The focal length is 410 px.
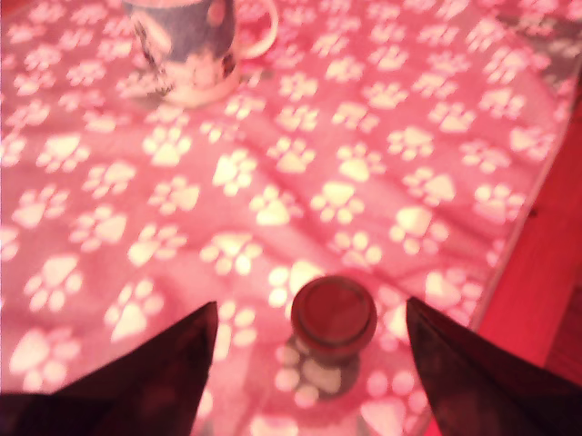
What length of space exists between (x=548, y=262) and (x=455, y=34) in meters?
0.241

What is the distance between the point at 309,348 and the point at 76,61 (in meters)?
0.340

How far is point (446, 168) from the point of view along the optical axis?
0.895ft

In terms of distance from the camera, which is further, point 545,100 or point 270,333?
point 545,100

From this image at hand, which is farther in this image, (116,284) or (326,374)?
(116,284)

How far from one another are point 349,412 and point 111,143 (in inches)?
9.26

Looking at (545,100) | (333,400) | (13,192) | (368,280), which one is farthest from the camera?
(545,100)

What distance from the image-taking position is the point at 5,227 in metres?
0.252

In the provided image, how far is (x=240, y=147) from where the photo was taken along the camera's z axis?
28.0 cm

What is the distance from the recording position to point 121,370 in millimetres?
87

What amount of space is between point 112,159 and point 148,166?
0.091ft

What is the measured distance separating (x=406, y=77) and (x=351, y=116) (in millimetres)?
71

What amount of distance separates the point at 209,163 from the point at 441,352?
21.4 centimetres

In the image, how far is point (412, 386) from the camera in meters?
0.189

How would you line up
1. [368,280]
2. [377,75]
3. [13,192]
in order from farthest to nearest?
[377,75], [13,192], [368,280]

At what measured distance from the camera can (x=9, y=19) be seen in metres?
0.413

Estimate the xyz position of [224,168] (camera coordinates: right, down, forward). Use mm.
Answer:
(-47, -36, 274)

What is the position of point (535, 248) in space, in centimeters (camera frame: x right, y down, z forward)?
(13.8, 1.5, 23.7)

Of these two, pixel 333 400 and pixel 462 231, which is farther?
pixel 462 231

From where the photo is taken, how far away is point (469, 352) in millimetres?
90

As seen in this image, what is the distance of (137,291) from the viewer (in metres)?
0.219

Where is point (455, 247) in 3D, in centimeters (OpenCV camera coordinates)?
(9.2, 1.5, 23.5)

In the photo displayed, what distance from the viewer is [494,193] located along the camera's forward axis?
25.8 cm
